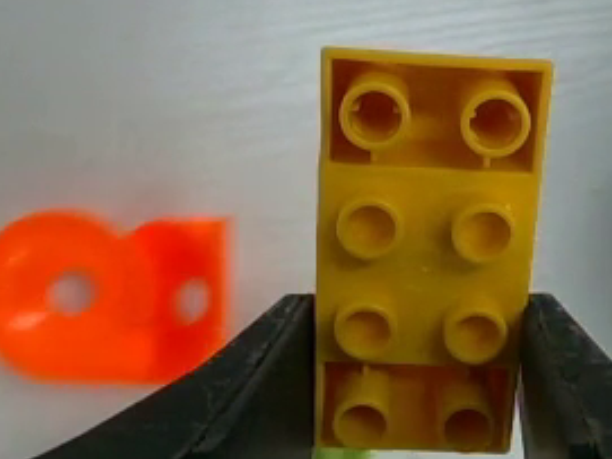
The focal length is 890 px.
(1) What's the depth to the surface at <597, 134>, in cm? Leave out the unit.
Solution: 29.1
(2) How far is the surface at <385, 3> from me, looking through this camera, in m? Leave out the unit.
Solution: 0.283
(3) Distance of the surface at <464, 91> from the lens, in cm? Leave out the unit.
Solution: 12.2
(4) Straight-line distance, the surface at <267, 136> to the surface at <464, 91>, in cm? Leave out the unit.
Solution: 16.0
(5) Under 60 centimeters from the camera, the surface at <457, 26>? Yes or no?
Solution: Yes.
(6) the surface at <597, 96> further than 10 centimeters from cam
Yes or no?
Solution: Yes.
